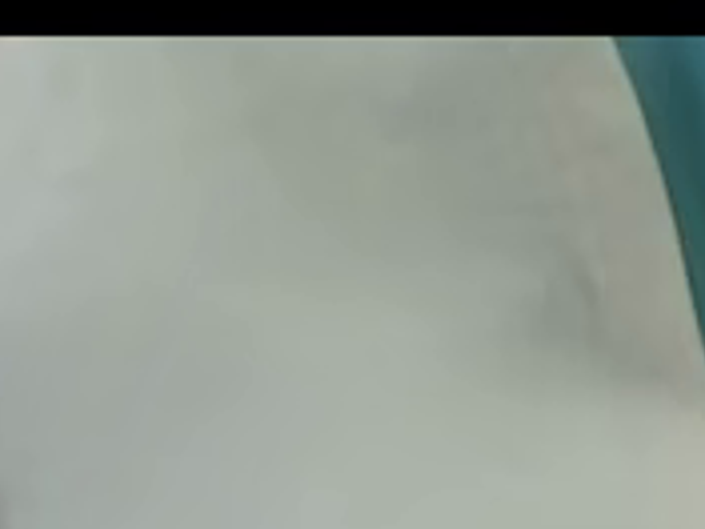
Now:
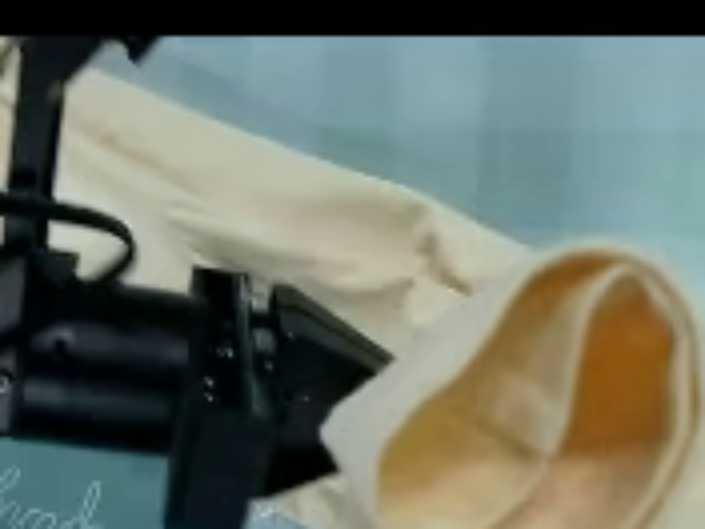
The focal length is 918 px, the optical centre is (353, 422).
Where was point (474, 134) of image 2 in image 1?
out of view
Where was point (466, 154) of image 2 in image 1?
out of view
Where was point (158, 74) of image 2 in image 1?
out of view
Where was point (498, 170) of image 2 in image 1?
out of view
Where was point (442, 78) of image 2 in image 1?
out of view
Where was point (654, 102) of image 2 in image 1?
out of view
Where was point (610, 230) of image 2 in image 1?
out of view
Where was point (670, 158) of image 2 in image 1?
out of view
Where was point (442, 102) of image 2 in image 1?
out of view
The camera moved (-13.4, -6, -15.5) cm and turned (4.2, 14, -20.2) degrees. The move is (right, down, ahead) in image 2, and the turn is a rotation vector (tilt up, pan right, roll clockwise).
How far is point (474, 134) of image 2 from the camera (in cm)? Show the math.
In image 1: out of view, so can't triangulate
Depth by eye ≈ 39.8 cm
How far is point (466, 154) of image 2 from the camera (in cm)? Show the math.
In image 1: out of view, so can't triangulate
Depth by eye ≈ 40.1 cm
